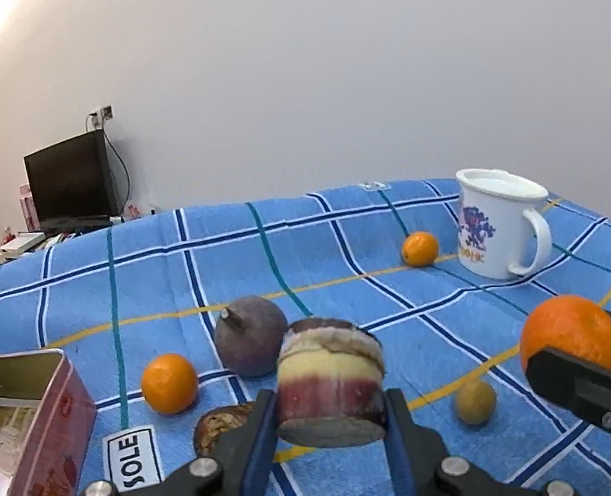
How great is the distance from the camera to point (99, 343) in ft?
0.807

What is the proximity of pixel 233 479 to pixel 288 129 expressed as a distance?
4.394 feet

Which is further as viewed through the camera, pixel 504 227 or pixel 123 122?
pixel 123 122

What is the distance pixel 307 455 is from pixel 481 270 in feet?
0.867

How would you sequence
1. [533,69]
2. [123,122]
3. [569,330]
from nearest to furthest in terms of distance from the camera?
1. [569,330]
2. [533,69]
3. [123,122]

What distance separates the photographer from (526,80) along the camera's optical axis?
37.65 inches

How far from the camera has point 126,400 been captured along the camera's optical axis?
0.200 m

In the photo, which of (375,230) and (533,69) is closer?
(375,230)

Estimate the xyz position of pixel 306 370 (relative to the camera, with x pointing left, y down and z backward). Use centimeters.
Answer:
(0.0, 3.6, -10.0)

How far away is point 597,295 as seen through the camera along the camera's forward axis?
0.885ft

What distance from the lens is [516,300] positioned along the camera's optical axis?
27.4 centimetres

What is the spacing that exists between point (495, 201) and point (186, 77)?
1422 millimetres

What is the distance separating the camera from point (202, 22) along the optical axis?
1.225 metres

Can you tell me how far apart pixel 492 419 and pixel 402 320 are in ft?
0.360

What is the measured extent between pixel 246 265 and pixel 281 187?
109.9 cm

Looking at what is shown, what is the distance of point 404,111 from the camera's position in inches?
45.41

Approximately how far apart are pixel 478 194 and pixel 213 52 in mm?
1333

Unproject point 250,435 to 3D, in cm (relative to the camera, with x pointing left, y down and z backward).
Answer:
(1.5, 4.9, -8.4)

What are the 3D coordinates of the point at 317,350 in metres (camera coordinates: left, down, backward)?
(-0.003, 0.031, -0.104)

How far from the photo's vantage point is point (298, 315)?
281 mm

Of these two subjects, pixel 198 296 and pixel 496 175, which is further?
pixel 496 175

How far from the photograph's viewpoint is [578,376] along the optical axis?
0.083 meters

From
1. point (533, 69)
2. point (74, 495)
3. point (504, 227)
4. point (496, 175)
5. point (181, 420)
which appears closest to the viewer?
point (74, 495)
